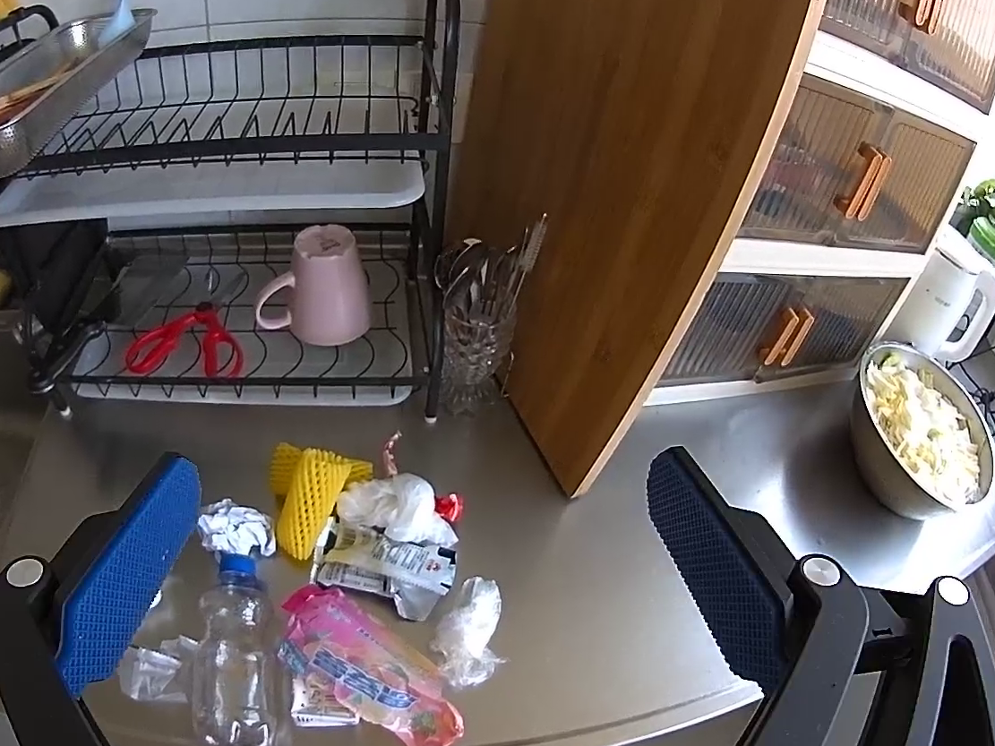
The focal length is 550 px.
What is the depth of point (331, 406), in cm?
55.3
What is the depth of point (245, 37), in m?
0.514
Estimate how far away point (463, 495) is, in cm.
48.6
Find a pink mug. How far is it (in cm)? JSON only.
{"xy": [323, 287], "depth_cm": 52.8}
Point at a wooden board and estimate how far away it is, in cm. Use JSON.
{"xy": [637, 162], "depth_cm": 35.2}
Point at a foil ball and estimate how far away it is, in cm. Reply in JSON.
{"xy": [238, 529], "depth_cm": 40.0}
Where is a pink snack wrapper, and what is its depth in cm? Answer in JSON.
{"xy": [373, 679], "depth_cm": 31.7}
